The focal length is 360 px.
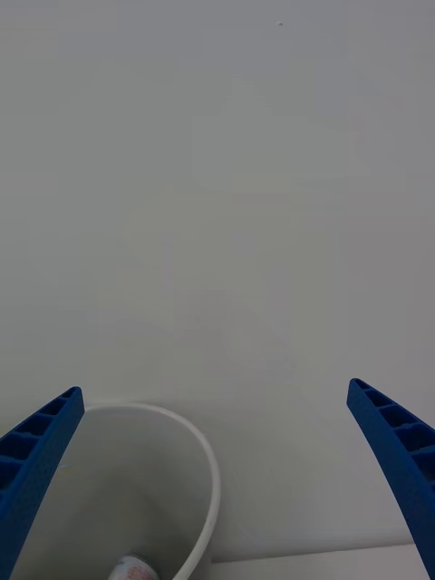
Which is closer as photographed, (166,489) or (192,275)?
(192,275)

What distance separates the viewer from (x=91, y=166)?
276 mm

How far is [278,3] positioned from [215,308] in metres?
0.24

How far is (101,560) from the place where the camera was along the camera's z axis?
14.43 inches

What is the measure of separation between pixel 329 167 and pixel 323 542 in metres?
0.43

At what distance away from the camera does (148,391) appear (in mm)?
345

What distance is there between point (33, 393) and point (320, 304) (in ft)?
0.94

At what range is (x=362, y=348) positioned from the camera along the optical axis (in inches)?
13.16

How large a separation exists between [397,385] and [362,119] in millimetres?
248

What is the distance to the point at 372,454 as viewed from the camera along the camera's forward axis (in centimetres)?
37.8

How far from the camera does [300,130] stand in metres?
0.27

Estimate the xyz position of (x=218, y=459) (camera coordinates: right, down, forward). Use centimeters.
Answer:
(0.5, 17.6, 37.4)

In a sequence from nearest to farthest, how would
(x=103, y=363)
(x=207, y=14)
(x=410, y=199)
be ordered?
(x=207, y=14) < (x=410, y=199) < (x=103, y=363)

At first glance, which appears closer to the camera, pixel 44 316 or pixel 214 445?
pixel 44 316

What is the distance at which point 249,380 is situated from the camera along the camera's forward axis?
0.34 m

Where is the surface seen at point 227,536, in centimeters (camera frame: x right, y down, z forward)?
(1.7, 28.9, 41.6)

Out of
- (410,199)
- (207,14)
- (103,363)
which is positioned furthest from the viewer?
(103,363)

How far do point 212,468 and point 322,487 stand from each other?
187 millimetres

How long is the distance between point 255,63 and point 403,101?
12.0 cm

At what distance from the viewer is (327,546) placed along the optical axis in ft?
1.40

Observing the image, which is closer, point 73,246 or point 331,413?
point 73,246

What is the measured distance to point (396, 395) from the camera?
353mm

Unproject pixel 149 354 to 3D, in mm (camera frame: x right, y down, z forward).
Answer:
(-59, 58, 331)
